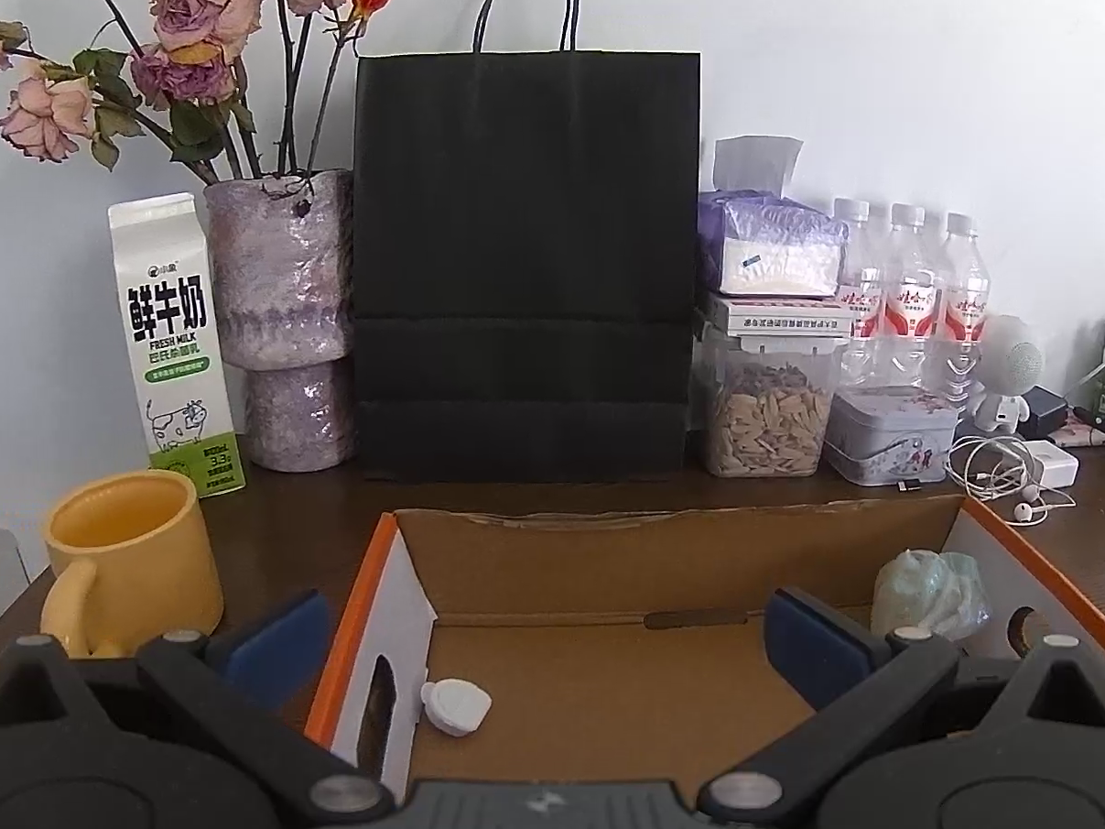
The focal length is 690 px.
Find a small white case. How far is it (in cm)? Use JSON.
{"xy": [455, 706], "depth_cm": 28.5}
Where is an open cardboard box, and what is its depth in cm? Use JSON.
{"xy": [681, 545], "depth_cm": 34.5}
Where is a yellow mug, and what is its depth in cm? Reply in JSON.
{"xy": [125, 566], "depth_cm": 28.4}
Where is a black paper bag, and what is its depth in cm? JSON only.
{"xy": [525, 261], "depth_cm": 48.2}
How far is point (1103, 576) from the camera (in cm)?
36.7
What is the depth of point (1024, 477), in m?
0.487
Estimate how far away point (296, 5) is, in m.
0.355
